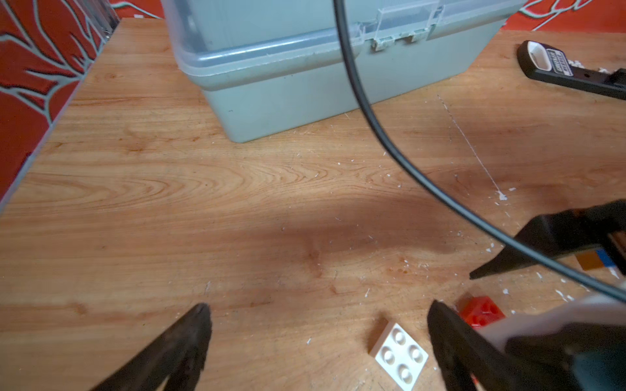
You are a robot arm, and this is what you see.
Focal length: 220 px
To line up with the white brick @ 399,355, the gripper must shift right.
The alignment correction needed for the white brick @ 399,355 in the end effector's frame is 66 mm to the right and 102 mm down.
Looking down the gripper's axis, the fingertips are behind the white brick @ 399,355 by 38 mm.
